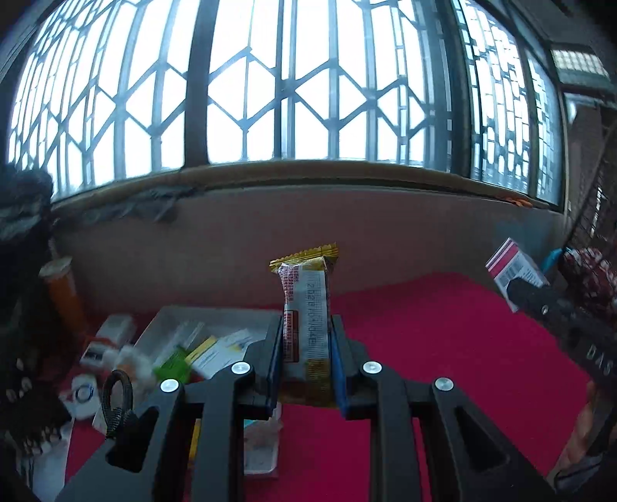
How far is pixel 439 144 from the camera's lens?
73.2cm

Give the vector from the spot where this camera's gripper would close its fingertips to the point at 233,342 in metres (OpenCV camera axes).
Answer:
(-0.113, 0.091, 0.204)

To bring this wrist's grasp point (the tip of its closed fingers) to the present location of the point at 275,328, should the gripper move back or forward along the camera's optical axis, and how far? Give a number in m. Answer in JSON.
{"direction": "back", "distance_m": 0.028}

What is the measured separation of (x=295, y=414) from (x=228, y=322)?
22.6 centimetres

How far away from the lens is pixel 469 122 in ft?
2.01

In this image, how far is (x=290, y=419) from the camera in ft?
0.88

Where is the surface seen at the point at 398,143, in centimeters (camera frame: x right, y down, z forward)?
(32.3, -41.3, 72.9)

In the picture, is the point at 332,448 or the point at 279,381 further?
the point at 332,448

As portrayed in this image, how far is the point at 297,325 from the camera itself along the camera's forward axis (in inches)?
4.11

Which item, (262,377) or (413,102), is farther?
(413,102)

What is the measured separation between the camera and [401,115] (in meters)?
0.69

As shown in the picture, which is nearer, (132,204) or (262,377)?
(262,377)

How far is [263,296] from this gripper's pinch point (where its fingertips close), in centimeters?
40.6

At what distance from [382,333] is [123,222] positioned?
569mm

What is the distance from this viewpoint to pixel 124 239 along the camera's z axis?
1.266 feet

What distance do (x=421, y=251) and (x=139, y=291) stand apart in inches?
28.53

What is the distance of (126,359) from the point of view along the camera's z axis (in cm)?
22.1

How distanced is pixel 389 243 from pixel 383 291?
12.2 cm

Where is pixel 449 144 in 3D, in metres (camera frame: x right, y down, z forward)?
(0.538, -0.435, 0.704)

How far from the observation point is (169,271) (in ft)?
1.44

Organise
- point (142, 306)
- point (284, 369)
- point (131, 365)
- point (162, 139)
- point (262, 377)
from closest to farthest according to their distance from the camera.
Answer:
point (262, 377) → point (284, 369) → point (131, 365) → point (142, 306) → point (162, 139)

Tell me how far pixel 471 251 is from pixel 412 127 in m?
0.50

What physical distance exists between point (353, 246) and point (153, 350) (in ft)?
1.54

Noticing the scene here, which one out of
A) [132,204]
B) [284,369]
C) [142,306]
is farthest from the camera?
[142,306]

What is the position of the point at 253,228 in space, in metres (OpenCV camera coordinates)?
(-0.108, -0.064, 0.465)

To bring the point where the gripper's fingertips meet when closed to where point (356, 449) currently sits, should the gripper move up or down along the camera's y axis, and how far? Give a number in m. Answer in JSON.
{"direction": "down", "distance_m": 0.200}

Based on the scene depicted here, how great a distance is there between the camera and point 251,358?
8.5cm
